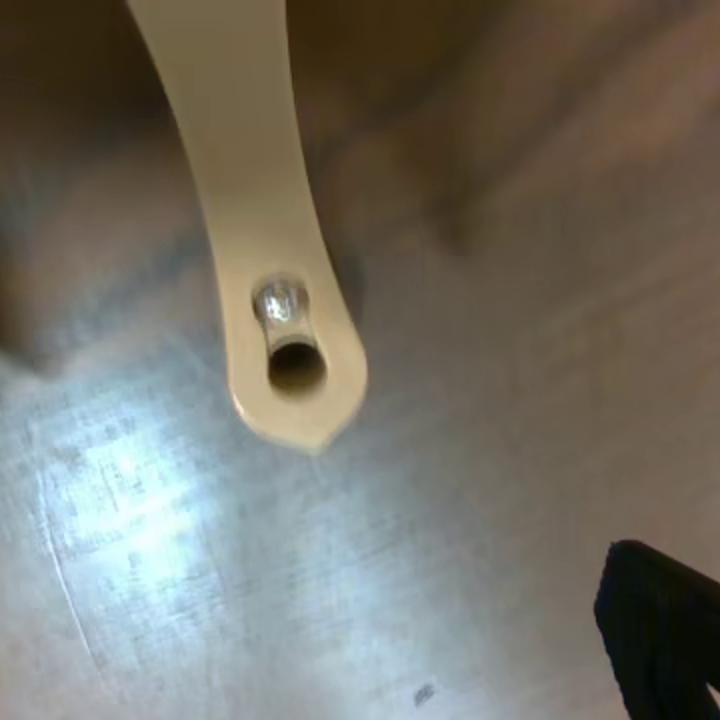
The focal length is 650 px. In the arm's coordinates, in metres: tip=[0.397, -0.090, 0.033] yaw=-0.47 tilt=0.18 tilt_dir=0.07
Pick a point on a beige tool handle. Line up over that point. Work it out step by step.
Beige tool handle: at (217, 39)
Spot straight below the gripper: (252, 455)
Gap right in the picture ≈ -0.006 m
Gap up in the picture ≈ 0.078 m
Picture right, in the arm's axes = (cos(yaw), sin(yaw)) = (cos(-0.47), sin(-0.47)) = (0.892, -0.453)
Picture up, in the arm's axes = (-sin(yaw), cos(yaw)) = (0.453, 0.892)
Move = gap right · picture right + gap up · picture up = -0.006 · (0.892, -0.453) + 0.078 · (0.453, 0.892) = (0.030, 0.072) m
New position = tip + move = (0.397, -0.090) + (0.030, 0.072) = (0.427, -0.018) m
Distance to move = √(0.030² + 0.072²) = 0.078 m
Lined up before moving (within 0.02 m)? 0.078 ≥ 0.02, so no
